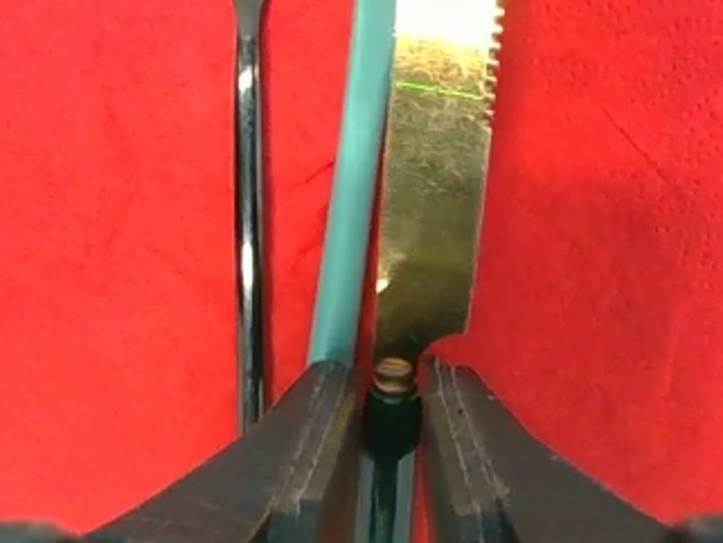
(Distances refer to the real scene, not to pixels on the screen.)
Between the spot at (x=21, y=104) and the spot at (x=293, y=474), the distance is 4 in.
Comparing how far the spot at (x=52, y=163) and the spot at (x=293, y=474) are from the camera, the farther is the spot at (x=52, y=163).
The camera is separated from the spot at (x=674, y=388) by 6 in.
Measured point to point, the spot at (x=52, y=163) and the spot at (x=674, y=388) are 4 in apart.
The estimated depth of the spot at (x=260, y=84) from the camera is 6 in.
